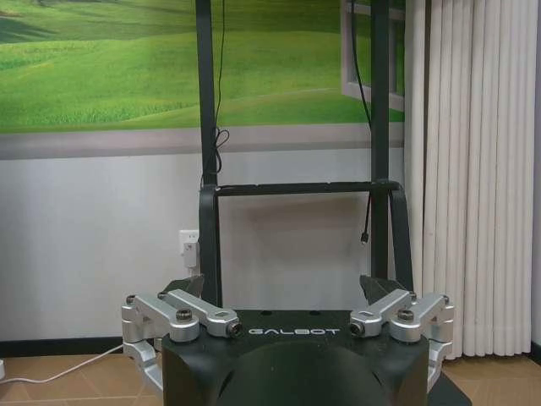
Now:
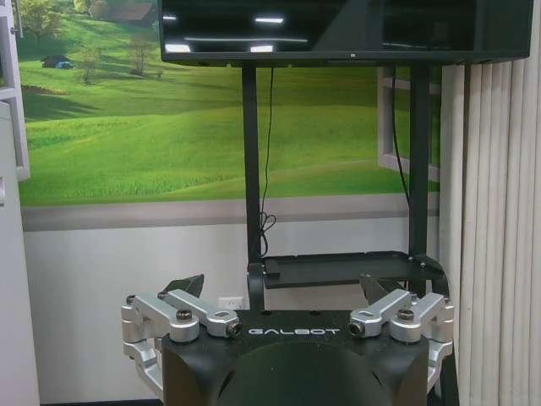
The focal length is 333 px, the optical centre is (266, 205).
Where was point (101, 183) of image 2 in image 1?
[58, 111]
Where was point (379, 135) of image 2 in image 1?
[342, 63]
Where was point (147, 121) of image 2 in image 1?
[104, 46]
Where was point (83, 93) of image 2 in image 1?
[37, 15]
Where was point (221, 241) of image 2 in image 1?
[181, 171]
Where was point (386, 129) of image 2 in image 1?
[349, 57]
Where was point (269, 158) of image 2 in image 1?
[229, 85]
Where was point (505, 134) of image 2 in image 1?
[467, 53]
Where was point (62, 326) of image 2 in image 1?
[19, 260]
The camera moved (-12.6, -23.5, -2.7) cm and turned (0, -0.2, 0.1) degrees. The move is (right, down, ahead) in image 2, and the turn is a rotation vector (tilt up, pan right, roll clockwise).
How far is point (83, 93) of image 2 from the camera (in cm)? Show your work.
In image 1: (37, 15)
Lens distortion: small
With the camera's turn undone = (37, 15) rotated by (0, 0.2, -0.1) degrees = (38, 16)
Disparity in y = 16 - 93 = -77 px
Pixels from centre = 16 - 205 = -189 px
Depth = (focal length × move down - pixels from centre × move ahead) / disparity = (333 × (-23.5) - (-189) × (-2.7)) / (-77) = (-7825.5 - 510.3) / (-77) = -8335.8 / (-77) = 108.3 cm
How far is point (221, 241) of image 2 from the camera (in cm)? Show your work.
In image 1: (181, 171)
Lens distortion: small
With the camera's turn undone = (181, 171) rotated by (0, 0.2, -0.1) degrees = (182, 171)
Disparity in y = 171 - 241 = -70 px
Pixels from centre = 171 - 205 = -34 px
Depth = (focal length × move down - pixels from centre × move ahead) / disparity = (333 × (-23.5) - (-34) × (-2.7)) / (-70) = (-7825.5 - 91.8) / (-70) = -7917.3 / (-70) = 113.1 cm
